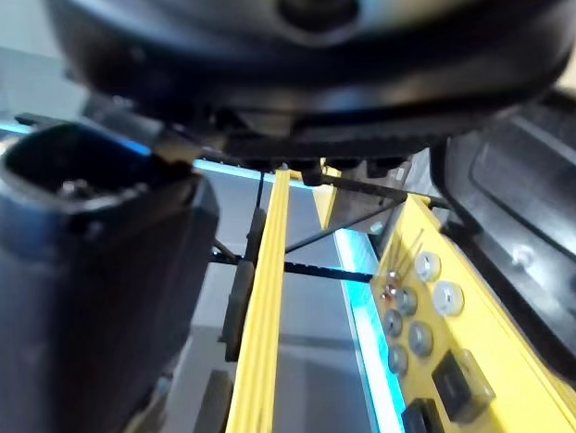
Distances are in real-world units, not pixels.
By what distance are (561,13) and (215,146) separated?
0.206ft

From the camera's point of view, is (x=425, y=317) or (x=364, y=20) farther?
(x=425, y=317)

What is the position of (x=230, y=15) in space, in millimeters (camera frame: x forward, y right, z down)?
(43, -9, -30)

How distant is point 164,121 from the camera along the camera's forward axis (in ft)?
0.187

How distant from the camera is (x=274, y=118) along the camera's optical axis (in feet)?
0.180

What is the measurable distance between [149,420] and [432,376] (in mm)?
864

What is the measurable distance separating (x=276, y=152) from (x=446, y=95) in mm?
37

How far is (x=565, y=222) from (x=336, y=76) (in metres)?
0.291

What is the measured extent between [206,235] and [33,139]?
0.116 feet

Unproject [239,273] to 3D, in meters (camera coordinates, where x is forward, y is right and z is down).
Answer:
(0.706, -0.121, 0.142)

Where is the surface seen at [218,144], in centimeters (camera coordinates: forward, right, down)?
(6.2, -1.5, -1.6)

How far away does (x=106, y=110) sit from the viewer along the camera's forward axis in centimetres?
5.4

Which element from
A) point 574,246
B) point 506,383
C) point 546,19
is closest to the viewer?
point 546,19

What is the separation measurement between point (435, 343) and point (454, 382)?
0.130 meters

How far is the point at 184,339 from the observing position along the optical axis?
77 mm

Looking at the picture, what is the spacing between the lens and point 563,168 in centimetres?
22.6

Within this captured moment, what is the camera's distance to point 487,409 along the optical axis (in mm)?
588

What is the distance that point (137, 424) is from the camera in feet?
0.226

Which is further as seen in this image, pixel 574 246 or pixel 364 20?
pixel 574 246

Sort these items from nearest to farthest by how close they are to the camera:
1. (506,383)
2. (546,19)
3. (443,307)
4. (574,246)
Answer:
(546,19) → (574,246) → (506,383) → (443,307)

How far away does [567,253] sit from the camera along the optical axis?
240 millimetres

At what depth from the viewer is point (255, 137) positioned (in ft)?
0.202
